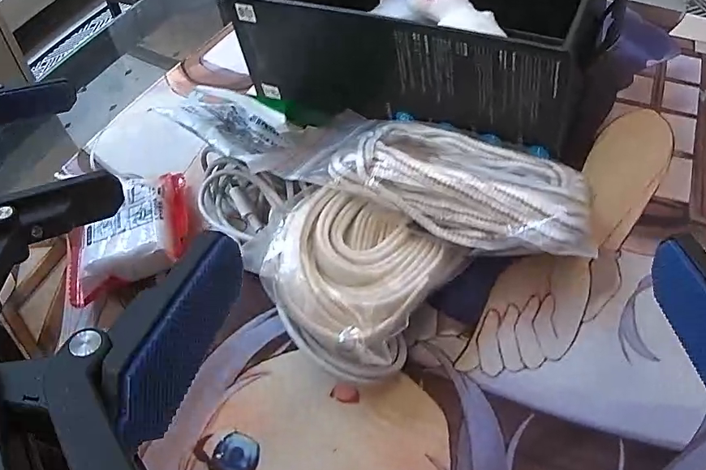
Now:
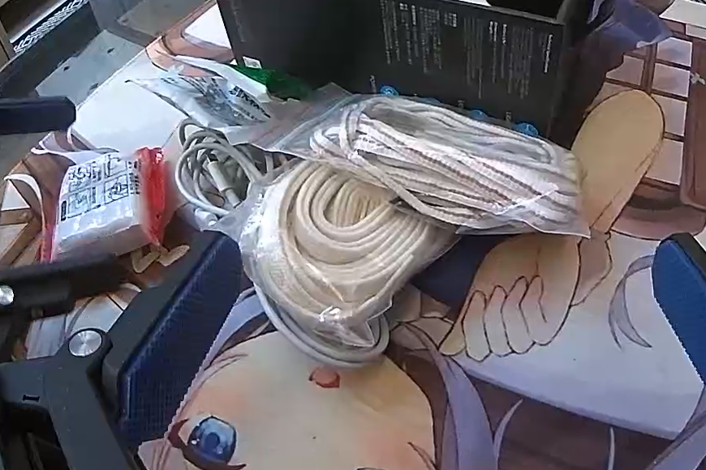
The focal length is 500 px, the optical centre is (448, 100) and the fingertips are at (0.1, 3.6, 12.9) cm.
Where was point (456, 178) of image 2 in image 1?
[469, 202]
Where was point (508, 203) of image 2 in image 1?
[519, 225]
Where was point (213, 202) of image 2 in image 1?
[236, 226]
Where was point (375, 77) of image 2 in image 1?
[390, 103]
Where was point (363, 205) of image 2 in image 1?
[381, 229]
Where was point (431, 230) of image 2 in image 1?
[446, 252]
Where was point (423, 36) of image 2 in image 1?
[435, 65]
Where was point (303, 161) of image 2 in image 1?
[322, 188]
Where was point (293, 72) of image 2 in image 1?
[310, 100]
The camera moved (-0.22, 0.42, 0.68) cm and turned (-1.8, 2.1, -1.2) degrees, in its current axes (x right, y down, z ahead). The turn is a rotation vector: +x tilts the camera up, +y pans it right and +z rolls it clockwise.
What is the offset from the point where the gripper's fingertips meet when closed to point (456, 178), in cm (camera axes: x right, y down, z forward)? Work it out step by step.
Same point in image 1: (469, 202)
Lens distortion: small
With the camera's turn undone = (469, 202) rotated by (1.8, -2.1, 1.2) degrees = (449, 186)
Shift in y = 186 - 178 = 8 px, too small to triangulate
Depth ~ 16.4 cm
Right of the camera = (x - centre x) * depth / focal length = (456 - 448) * 16.4 / 500 = 0.3 cm
Down from the camera = (y - centre y) * depth / focal length = (178 - 100) * 16.4 / 500 = 2.6 cm
From the fingertips = (right, down, depth) - fingertips = (0.3, 2.6, 16.4) - (0.1, 3.6, 12.9) = (0.2, -1.0, 3.5) cm
Between the fingers? no
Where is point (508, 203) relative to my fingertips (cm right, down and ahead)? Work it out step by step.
Same point in image 1: (519, 225)
Lens distortion: too large to triangulate
Depth ~ 15.9 cm
Right of the camera = (x - centre x) * depth / focal length = (508 - 448) * 15.9 / 500 = 1.9 cm
Down from the camera = (y - centre y) * depth / focal length = (203 - 100) * 15.9 / 500 = 3.3 cm
From the fingertips = (right, down, depth) - fingertips = (1.9, 3.3, 15.9) - (0.1, 3.6, 12.9) = (1.8, -0.3, 3.0) cm
Between the fingers? no
